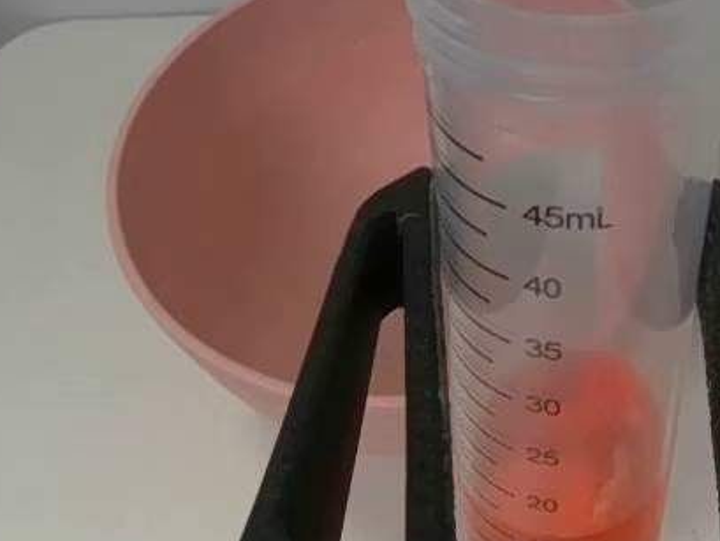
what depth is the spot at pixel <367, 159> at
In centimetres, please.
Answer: Close to 35.5 centimetres.
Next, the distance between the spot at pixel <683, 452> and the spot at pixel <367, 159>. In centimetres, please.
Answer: Around 13.0 centimetres.
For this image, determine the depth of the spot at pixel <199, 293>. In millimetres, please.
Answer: Roughly 312 millimetres.
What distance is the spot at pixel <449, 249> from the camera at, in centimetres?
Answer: The spot at pixel <449, 249> sits about 11.8 centimetres away.
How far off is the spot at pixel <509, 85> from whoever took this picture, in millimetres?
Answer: About 98 millimetres.
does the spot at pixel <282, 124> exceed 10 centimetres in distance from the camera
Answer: Yes
